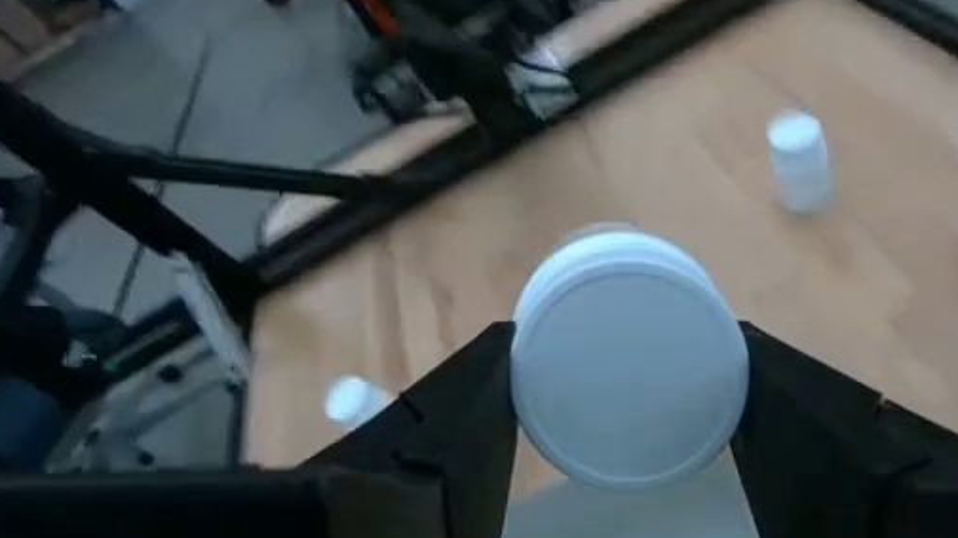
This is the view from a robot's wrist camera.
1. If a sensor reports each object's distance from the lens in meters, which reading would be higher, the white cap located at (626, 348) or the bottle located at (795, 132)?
the bottle
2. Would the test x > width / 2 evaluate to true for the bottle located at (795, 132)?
yes
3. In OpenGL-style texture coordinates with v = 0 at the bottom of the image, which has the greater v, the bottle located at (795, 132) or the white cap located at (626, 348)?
the bottle
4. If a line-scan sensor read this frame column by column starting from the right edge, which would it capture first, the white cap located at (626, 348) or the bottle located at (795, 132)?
the bottle
